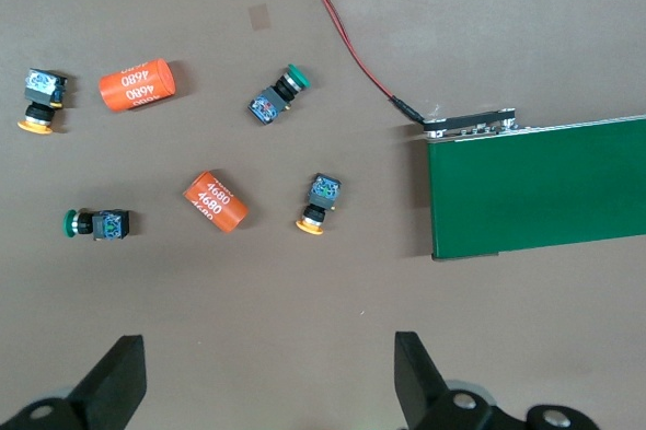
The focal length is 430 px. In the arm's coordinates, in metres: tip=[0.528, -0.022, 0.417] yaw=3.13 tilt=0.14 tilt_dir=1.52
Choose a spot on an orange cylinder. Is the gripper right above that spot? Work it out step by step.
Orange cylinder: pixel (140, 84)
Spot straight below the gripper: (293, 158)
Offset right in the image ≈ -0.183 m
Offset up in the image ≈ 0.104 m
Image right, in the arm's axes = (cos(yaw), sin(yaw)) = (cos(3.13), sin(3.13)) = (-1.000, 0.012)
Image up, in the arm's axes = (-sin(yaw), cos(yaw)) = (-0.012, -1.000)
Move = offset right · image right + offset up · image up = -0.183 · (-1.000, 0.012) + 0.104 · (-0.012, -1.000) = (0.182, -0.106) m
Target = tip + move = (0.528, -0.022) + (0.182, -0.106) = (0.710, -0.128) m
Distance to move = √(0.182² + (-0.106)²) = 0.211 m
Lined up (within 0.02 m)? 0.211 ≥ 0.02, so no
